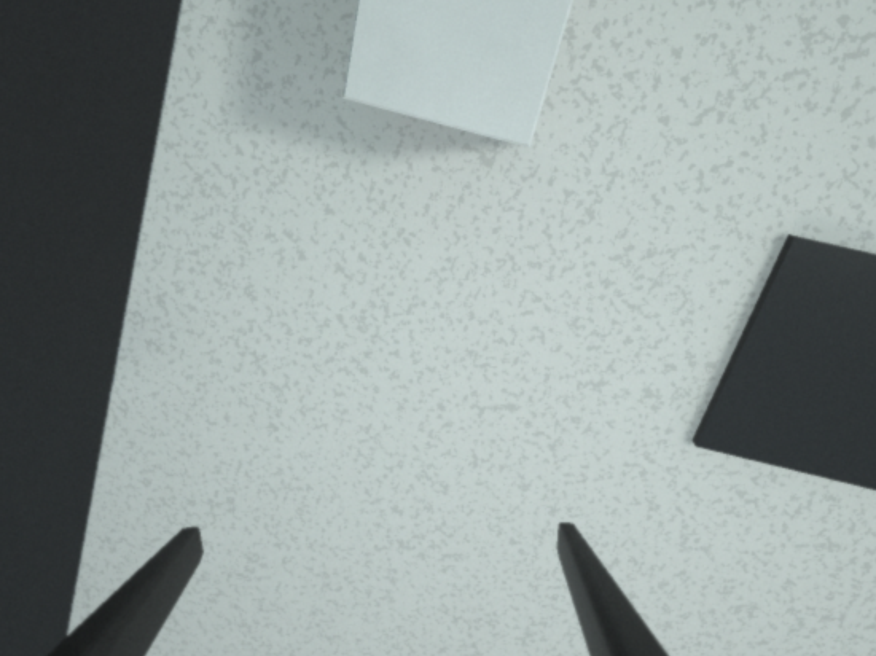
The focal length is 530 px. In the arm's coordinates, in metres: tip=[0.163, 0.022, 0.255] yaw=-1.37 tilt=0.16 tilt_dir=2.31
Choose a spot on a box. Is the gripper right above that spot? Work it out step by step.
Box: pixel (461, 43)
Going straight down, the gripper lands at: (465, 274)
Gap right in the image ≈ 0.002 m
Gap up in the image ≈ 0.087 m
Image right, in the arm's axes = (cos(yaw), sin(yaw)) = (cos(-1.37), sin(-1.37)) = (0.199, -0.980)
Image up, in the arm's axes = (-sin(yaw), cos(yaw)) = (0.980, 0.199)
Move = gap right × image right + gap up × image up = 0.002 × (0.199, -0.980) + 0.087 × (0.980, 0.199) = (0.086, 0.015) m
Goal = tip + move = (0.163, 0.022) + (0.086, 0.015) = (0.249, 0.037) m
Length of the move = √(0.086² + 0.015²) = 0.087 m
Lined up (within 0.02 m)? 0.087 ≥ 0.02, so no
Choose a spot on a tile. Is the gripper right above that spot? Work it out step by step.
Tile: pixel (840, 370)
Going straight down, the gripper lands at: (465, 274)
Gap right in the image ≈ 0.174 m
Gap up in the image ≈ -0.039 m
Image right, in the arm's axes = (cos(yaw), sin(yaw)) = (cos(-1.37), sin(-1.37)) = (0.199, -0.980)
Image up, in the arm's axes = (-sin(yaw), cos(yaw)) = (0.980, 0.199)
Move = gap right × image right + gap up × image up = 0.174 × (0.199, -0.980) + (-0.039) × (0.980, 0.199) = (-0.004, -0.178) m
Goal = tip + move = (0.163, 0.022) + (-0.004, -0.178) = (0.159, -0.156) m
Length of the move = √((-0.004)² + (-0.178)²) = 0.178 m
Lined up (within 0.02 m)? 0.178 ≥ 0.02, so no
